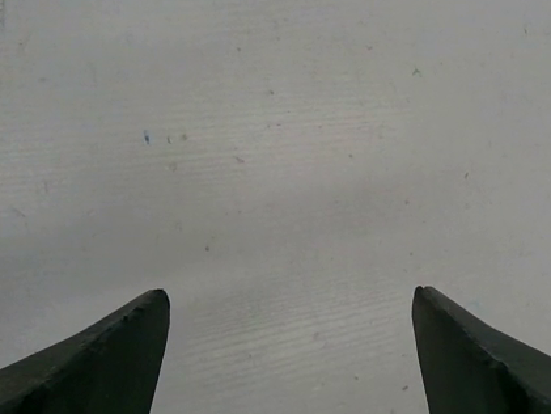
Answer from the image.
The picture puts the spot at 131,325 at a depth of 119 mm.
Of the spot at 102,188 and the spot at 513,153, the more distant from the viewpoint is the spot at 513,153.
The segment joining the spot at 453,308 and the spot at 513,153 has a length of 231 mm.
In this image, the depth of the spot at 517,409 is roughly 72 mm.
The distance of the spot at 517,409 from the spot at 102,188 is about 225 mm.
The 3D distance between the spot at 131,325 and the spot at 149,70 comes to 175 mm.
